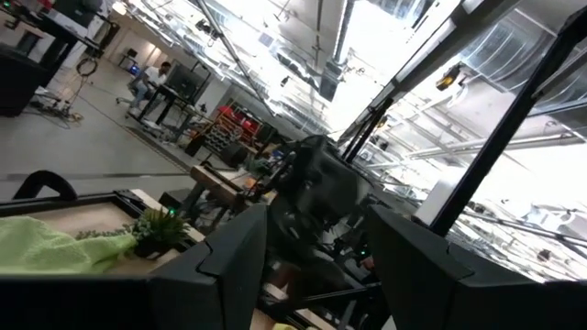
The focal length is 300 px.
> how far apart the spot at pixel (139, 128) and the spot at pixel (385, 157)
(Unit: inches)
My estimate is 174.1 inches.
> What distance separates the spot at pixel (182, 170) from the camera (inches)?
It's roughly 190.5 inches from the lens.
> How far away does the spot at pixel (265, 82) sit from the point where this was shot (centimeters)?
That's 556.0 centimeters.
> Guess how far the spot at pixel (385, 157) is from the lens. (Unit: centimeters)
The spot at pixel (385, 157) sits about 535.3 centimeters away.
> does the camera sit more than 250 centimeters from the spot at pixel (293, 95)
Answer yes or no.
yes
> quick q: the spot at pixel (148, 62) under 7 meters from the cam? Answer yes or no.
yes
